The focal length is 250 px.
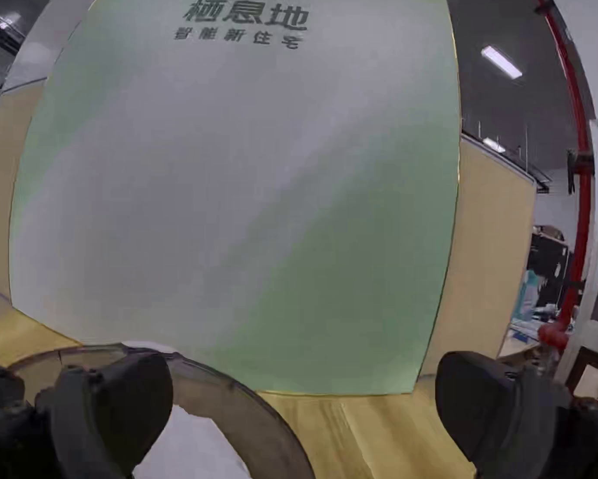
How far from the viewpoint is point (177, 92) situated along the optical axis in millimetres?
406

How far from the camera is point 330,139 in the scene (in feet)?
1.465

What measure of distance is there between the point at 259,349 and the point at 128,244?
12.93 inches

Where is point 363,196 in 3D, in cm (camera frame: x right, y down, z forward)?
(12.3, -8.2, 45.7)

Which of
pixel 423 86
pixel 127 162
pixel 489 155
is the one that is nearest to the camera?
pixel 127 162

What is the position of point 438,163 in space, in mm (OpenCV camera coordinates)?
(308, -169, 472)

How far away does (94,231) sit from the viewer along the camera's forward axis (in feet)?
1.298

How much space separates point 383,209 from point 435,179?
0.151 meters

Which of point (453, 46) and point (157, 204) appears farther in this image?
point (453, 46)

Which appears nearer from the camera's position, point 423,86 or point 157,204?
point 157,204

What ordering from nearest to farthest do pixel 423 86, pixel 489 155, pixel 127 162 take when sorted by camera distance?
pixel 127 162, pixel 423 86, pixel 489 155

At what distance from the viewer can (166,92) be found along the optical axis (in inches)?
15.83

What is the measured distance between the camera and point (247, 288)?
44.0cm

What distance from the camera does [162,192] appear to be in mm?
413

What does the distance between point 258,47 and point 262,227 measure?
1.282ft

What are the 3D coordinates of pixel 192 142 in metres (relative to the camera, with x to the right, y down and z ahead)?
(-0.202, -0.183, 0.416)

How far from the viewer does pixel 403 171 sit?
465 millimetres

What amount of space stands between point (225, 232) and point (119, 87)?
16.65 inches

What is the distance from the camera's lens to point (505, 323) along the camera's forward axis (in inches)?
23.46

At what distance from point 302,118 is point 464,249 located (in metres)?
0.490

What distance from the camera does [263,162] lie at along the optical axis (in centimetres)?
43.4

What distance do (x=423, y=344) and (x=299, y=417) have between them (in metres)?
0.317

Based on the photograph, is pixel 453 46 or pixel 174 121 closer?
pixel 174 121
